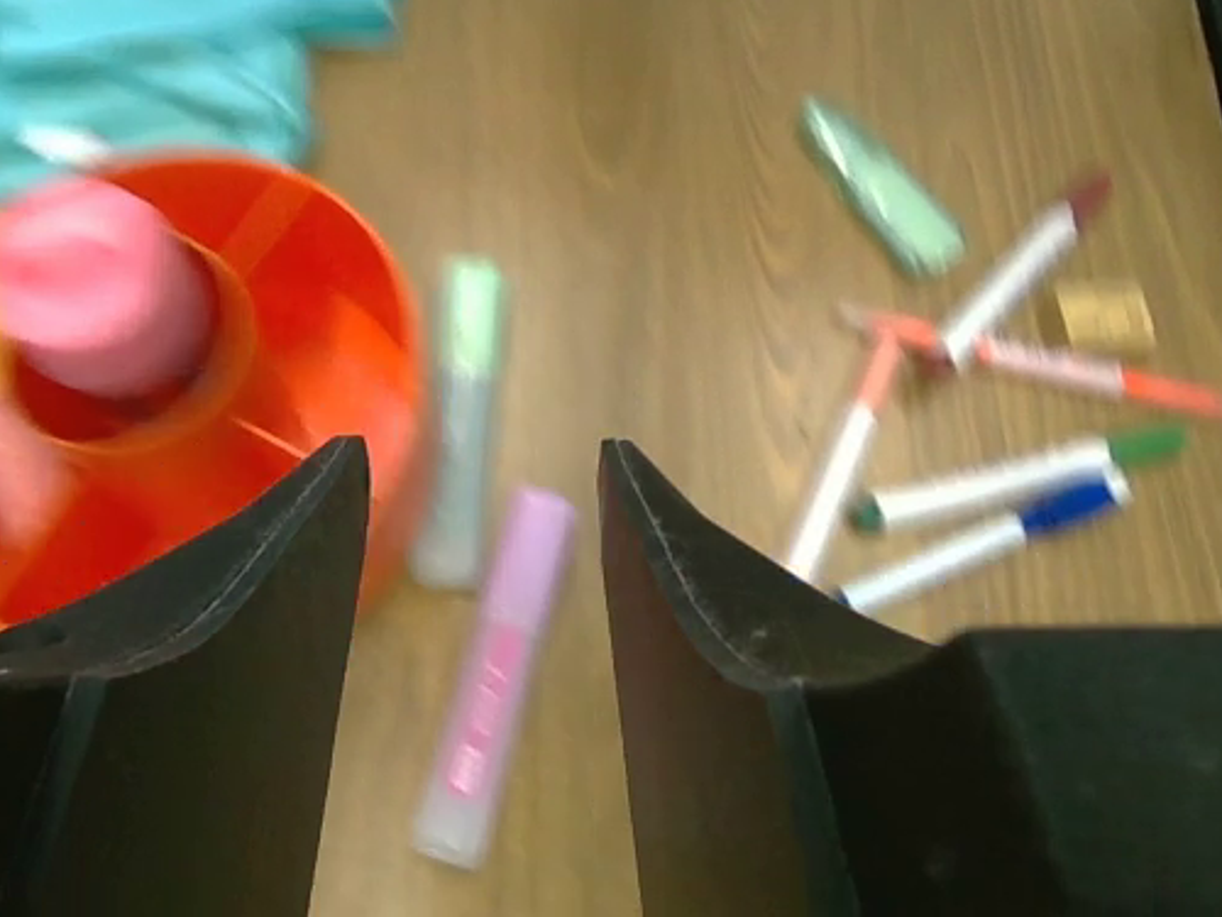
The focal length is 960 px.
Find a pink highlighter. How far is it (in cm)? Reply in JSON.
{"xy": [497, 705], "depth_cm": 30.2}
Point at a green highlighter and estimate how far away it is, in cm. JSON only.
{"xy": [463, 412], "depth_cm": 33.8}
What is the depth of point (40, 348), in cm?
21.4
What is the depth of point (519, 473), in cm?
34.6
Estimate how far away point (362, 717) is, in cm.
31.6
